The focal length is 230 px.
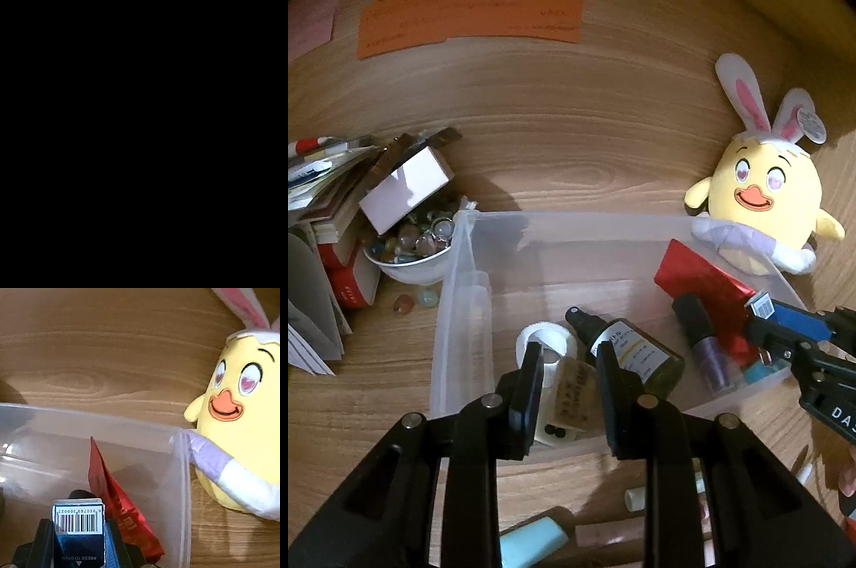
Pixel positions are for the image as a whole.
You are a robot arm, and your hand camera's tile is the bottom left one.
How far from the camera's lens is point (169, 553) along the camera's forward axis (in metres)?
0.116

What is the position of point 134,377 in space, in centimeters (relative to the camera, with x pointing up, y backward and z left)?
(6.6, -29.7, 0.5)

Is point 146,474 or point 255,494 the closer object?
point 255,494

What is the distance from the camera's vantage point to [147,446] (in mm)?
211

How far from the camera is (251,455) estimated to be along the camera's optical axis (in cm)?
16.5

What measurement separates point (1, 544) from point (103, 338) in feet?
0.833

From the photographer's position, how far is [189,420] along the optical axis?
303 mm

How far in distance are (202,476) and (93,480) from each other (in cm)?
10.2

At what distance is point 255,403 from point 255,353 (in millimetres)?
45

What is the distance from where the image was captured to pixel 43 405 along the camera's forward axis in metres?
0.312

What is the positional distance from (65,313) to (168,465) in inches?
8.37

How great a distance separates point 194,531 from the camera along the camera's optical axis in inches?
7.78

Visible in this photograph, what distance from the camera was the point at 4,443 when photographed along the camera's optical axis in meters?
0.226

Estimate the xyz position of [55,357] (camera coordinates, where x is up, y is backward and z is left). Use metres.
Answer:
(0.096, -0.279, 0.105)

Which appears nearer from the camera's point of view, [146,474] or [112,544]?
[112,544]

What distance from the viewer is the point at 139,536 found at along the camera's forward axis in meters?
0.125

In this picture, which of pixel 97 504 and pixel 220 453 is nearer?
pixel 97 504
